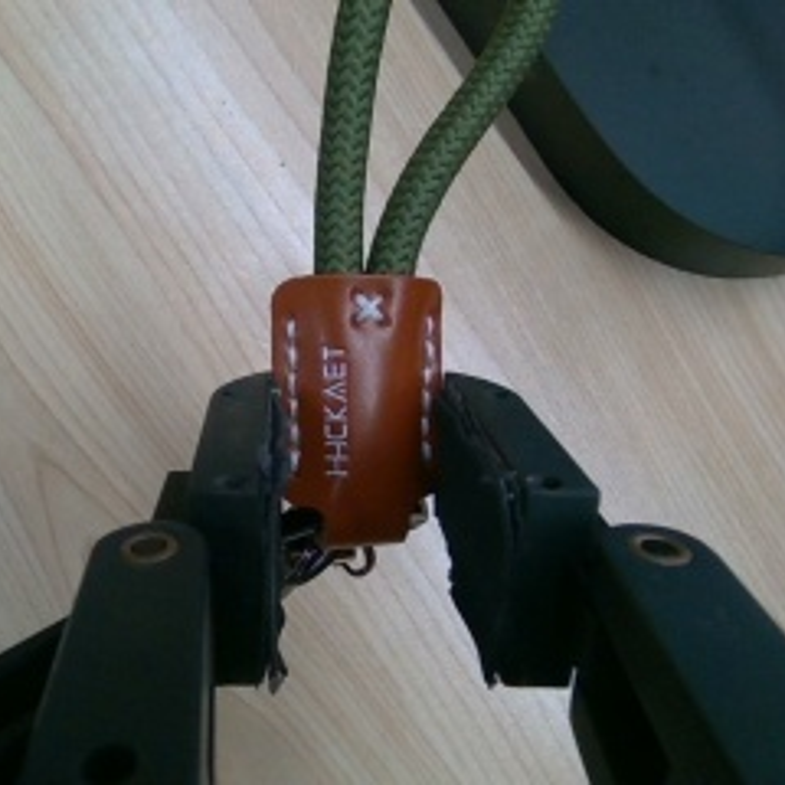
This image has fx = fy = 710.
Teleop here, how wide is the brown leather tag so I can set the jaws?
about 0.019 meters

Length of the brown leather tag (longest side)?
about 0.036 meters

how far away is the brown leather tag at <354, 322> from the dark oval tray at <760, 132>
about 0.221 meters

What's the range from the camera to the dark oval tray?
about 0.237 meters

